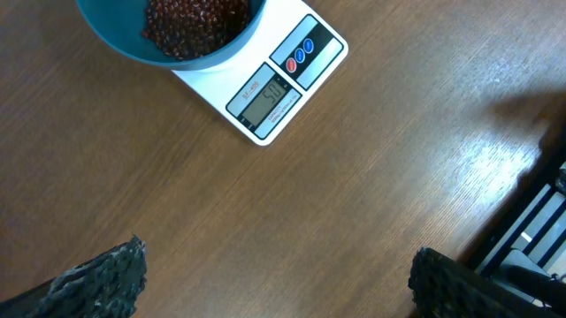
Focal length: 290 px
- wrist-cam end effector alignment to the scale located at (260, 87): left 26 mm, then up 5 mm
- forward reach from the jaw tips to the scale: 247 mm
